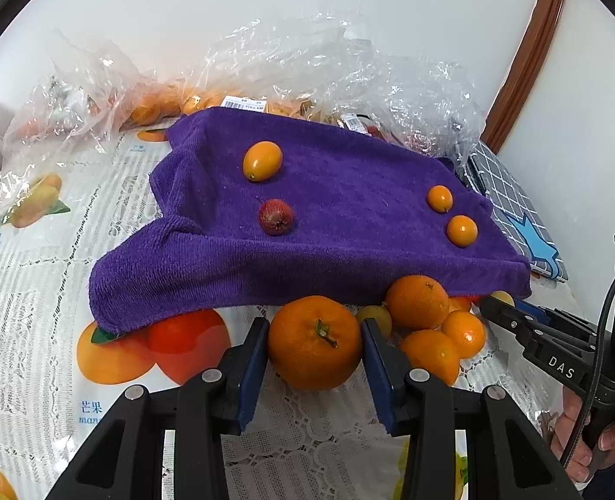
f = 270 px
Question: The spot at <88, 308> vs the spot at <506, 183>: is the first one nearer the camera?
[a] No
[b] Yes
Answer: [b]

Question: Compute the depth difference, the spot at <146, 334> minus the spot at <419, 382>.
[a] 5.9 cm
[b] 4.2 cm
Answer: [b]

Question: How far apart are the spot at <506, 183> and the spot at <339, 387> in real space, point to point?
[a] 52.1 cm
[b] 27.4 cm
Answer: [a]

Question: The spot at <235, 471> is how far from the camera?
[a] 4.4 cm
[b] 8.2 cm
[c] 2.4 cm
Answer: [b]

